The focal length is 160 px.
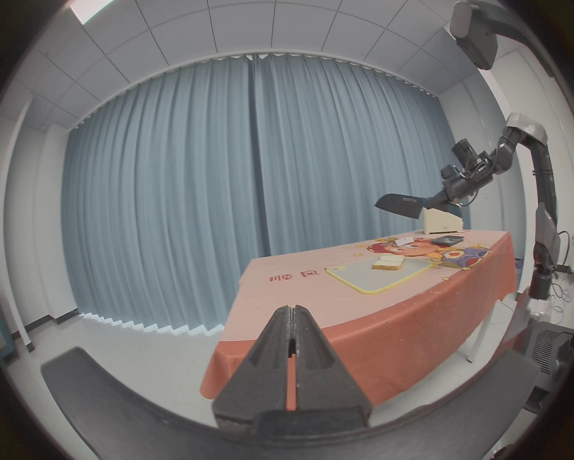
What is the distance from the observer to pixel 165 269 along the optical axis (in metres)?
1.119

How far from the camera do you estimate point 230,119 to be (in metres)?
1.105

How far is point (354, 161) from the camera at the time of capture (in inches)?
49.98

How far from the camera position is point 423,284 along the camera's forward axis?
24.4 centimetres

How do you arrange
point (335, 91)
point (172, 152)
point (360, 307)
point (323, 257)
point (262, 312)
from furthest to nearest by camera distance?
point (335, 91), point (172, 152), point (323, 257), point (262, 312), point (360, 307)

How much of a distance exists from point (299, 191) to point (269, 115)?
28.62 inches

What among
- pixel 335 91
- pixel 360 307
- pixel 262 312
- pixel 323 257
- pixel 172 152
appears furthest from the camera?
pixel 335 91

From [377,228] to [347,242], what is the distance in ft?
1.119

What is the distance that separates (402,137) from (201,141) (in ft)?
6.765

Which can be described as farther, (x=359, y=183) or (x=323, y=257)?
(x=359, y=183)

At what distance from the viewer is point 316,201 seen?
4.080 feet

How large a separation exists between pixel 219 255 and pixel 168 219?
0.546 metres

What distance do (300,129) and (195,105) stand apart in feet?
3.267

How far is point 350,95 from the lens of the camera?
123.4cm

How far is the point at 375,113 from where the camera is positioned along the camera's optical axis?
1.283m

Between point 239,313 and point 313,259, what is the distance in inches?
15.19

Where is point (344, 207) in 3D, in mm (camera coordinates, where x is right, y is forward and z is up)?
(495, 1286, 183)

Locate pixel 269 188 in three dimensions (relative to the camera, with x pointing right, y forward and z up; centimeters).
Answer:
(-14.0, 117.7, 31.1)

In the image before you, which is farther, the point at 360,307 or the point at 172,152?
the point at 172,152

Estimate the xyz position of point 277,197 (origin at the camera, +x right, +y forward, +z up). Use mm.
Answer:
(-80, 1223, 244)

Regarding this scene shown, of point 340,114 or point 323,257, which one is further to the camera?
point 340,114

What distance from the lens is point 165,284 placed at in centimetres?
112.2

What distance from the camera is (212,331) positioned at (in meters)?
1.208
